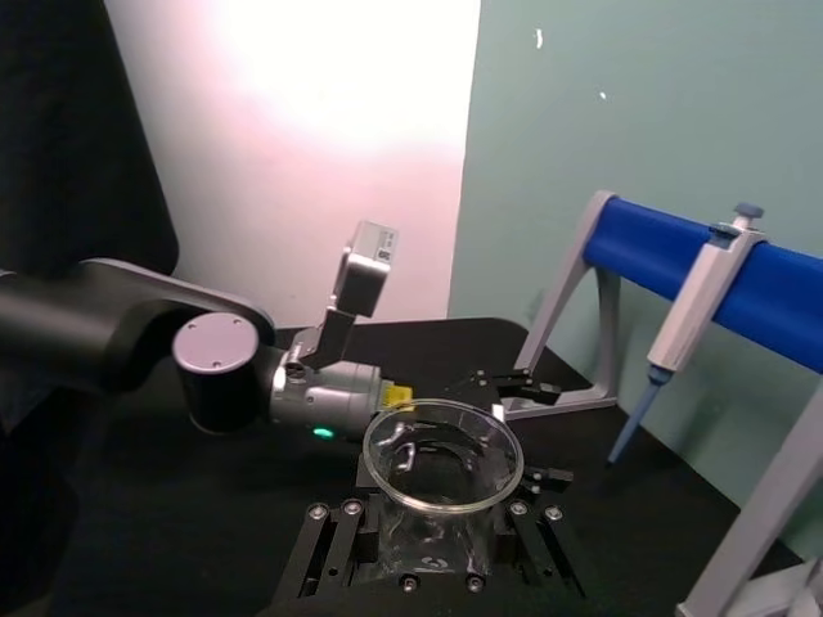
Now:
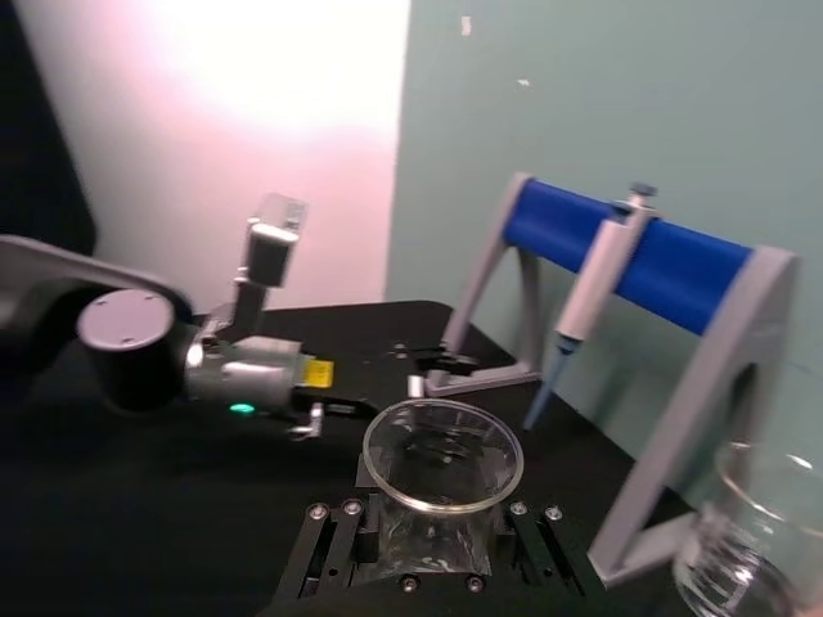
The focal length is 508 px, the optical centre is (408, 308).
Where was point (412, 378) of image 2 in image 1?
[495, 407]
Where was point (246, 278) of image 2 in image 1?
[335, 306]
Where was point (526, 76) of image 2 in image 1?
[605, 88]
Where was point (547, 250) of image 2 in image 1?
[632, 272]
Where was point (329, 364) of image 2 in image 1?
[408, 390]
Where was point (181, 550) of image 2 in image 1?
[261, 572]
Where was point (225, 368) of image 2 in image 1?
[309, 393]
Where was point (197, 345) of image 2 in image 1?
[281, 369]
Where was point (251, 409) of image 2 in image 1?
[331, 433]
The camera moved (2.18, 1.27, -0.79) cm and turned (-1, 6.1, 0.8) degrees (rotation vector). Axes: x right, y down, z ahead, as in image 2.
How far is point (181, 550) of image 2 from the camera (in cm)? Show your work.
Same point in image 1: (261, 572)
Lens distortion: small
With the camera's turn undone = (261, 572) rotated by (1, -6.1, -0.8) degrees = (206, 573)
Parallax in x = 206 − 181 = 25 px
Pixels from centre = 206 − 408 = -202 px
Depth = (focal length × move right − pixels from centre × move ahead) ÷ parallax = (508 × 2.18 − (-202) × (-0.79)) ÷ 25 = (1107.44 − 159.58) ÷ 25 = 947.86 ÷ 25 = 37.9 cm
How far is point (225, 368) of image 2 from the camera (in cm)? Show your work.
Same point in image 1: (309, 393)
Lens distortion: small
With the camera's turn undone = (309, 393) rotated by (1, -6.1, -0.8) degrees = (253, 388)
Parallax in x = 253 − 225 = 28 px
Pixels from centre = 253 − 408 = -155 px
Depth = (focal length × move right − pixels from centre × move ahead) ÷ parallax = (508 × 2.18 − (-155) × (-0.79)) ÷ 28 = (1107.44 − 122.45) ÷ 28 = 984.99 ÷ 28 = 35.2 cm
